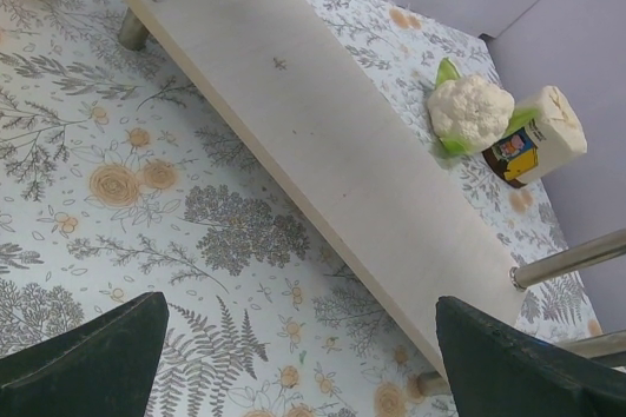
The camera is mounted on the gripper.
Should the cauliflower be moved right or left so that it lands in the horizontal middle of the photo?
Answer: left
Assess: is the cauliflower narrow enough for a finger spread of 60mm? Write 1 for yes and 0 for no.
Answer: 0
